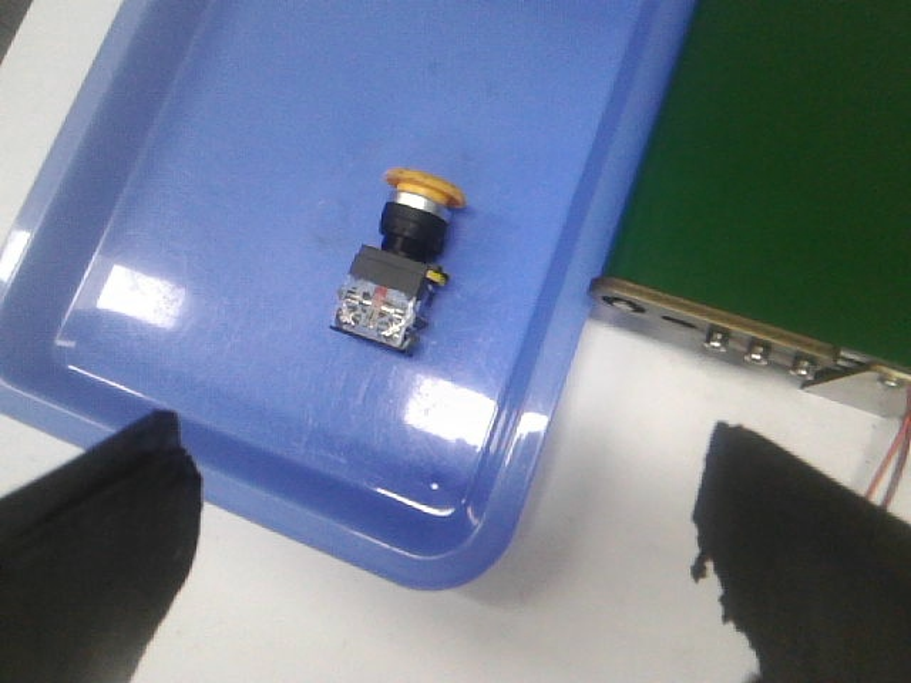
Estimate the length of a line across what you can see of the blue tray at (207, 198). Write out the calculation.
Real size ≈ 25.5 cm
Edge pixels: (65, 128), (587, 307)
Size in the image = √((587 − 65)² + (307 − 128)²) = 552 px
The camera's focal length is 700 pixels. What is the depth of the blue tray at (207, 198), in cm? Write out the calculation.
Depth = focal length × real size ÷ size in the image = 700 × 25.5 ÷ 552 = 32.3 cm
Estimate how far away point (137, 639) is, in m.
0.087
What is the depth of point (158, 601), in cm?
9.2
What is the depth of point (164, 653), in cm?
30.6
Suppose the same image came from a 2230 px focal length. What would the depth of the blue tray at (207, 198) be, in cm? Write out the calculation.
Depth = focal length × real size ÷ size in the image = 2230 × 25.5 ÷ 552 = 103.0 cm
